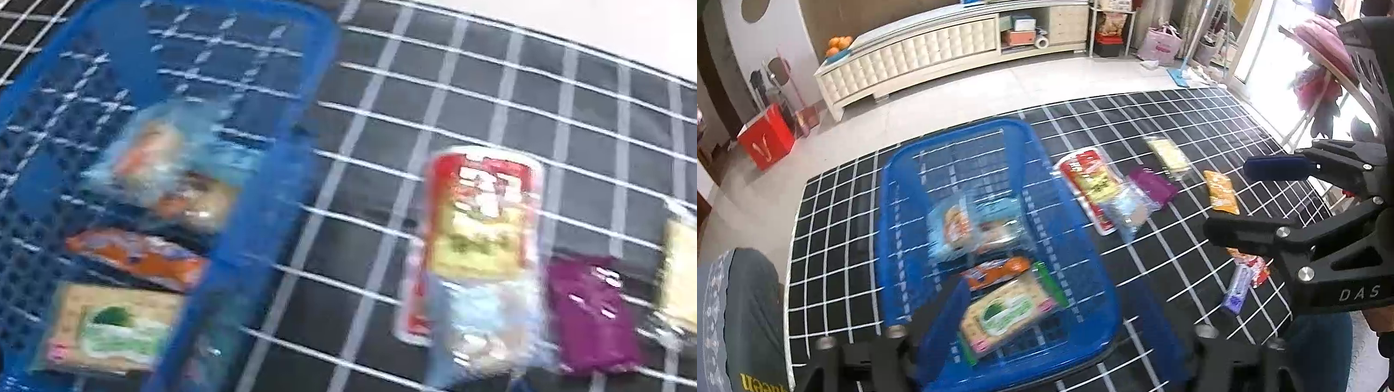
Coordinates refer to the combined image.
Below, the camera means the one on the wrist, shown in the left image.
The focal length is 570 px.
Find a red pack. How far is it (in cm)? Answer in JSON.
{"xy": [478, 212], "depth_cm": 36.0}
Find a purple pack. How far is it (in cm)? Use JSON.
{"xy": [589, 315], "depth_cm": 32.8}
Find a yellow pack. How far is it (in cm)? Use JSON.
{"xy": [691, 278], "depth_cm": 32.6}
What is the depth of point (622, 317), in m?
0.326
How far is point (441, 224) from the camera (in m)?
0.362
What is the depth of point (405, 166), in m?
0.401
